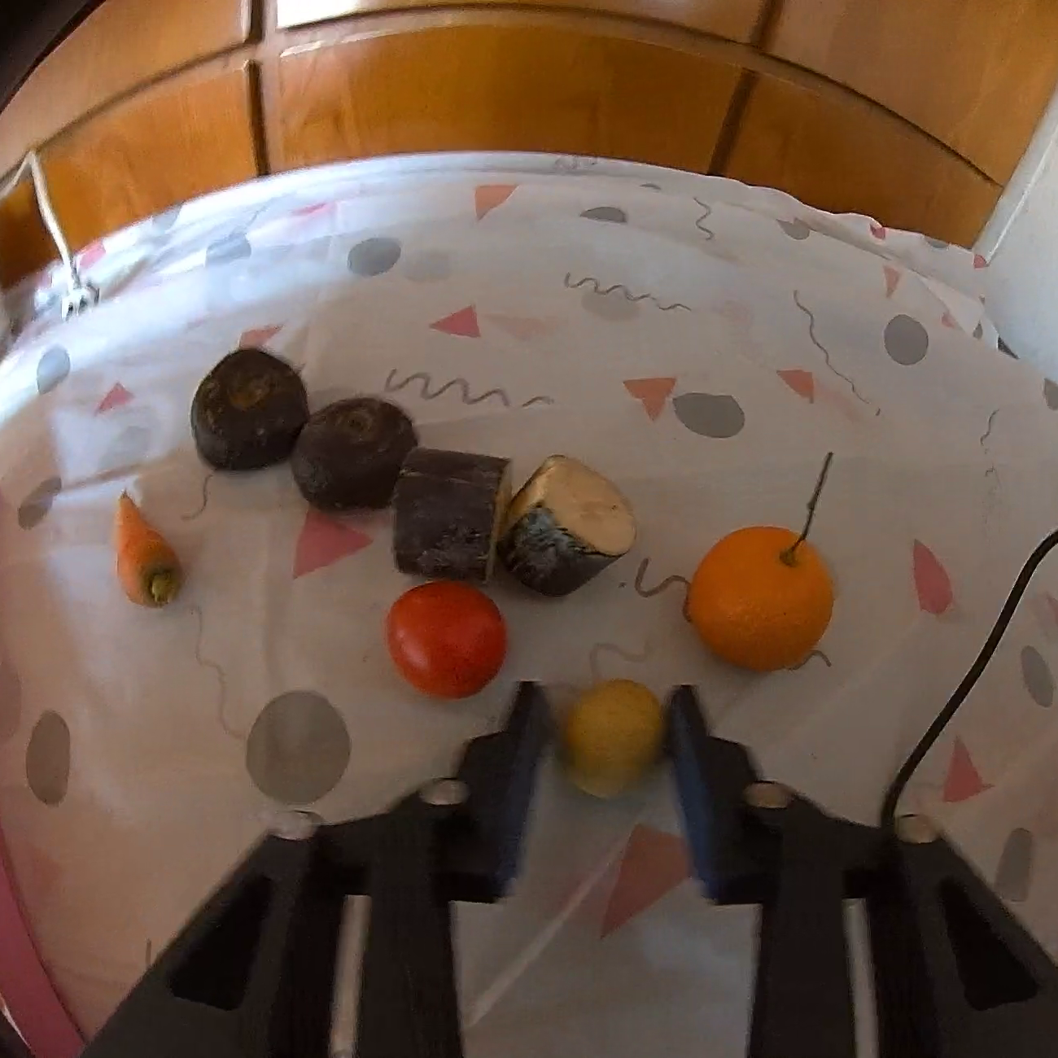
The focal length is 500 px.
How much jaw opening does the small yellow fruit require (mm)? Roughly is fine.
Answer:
23 mm
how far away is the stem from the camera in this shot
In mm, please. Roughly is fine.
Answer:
Roughly 174 mm.
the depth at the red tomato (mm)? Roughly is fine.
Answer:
Around 109 mm.
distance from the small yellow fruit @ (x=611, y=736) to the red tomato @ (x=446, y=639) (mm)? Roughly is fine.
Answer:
The distance is about 43 mm.
